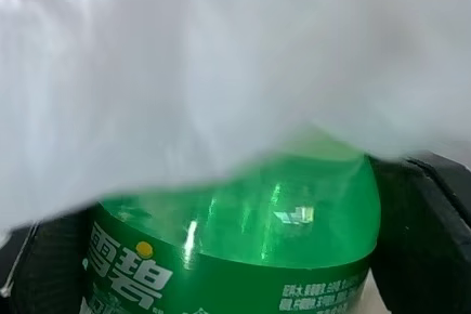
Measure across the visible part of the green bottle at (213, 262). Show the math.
Real span ≈ 5.0 cm
Edge pixels: (88, 262), (367, 262)
Span in pixels = 367 − 88 = 279 px
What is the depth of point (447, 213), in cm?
6.7
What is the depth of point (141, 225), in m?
0.073
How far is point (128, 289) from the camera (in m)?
0.074
